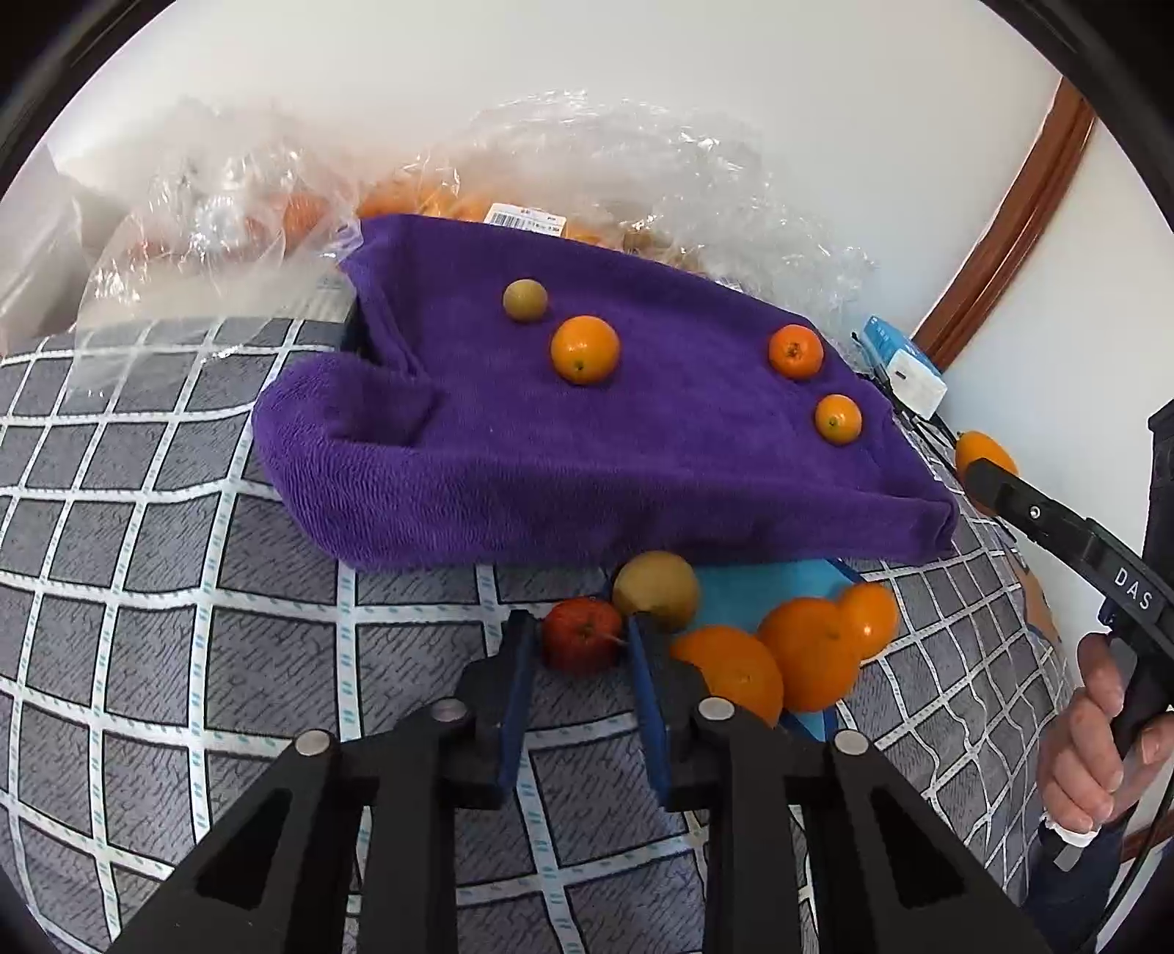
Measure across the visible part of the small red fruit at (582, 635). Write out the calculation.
Actual size ≈ 2.2 cm
Edges: (582, 596), (582, 676)
Size in the image = 676 - 596 = 80 px
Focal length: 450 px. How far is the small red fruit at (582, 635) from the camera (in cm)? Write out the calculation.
Depth = focal length * actual size / size in the image = 450 * 2.2 / 80 = 12.4 cm
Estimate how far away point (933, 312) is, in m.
0.491
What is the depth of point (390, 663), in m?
0.110
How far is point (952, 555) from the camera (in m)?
0.253
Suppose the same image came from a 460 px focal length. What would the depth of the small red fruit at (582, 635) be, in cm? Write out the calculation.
Depth = focal length * actual size / size in the image = 460 * 2.2 / 80 = 12.7 cm
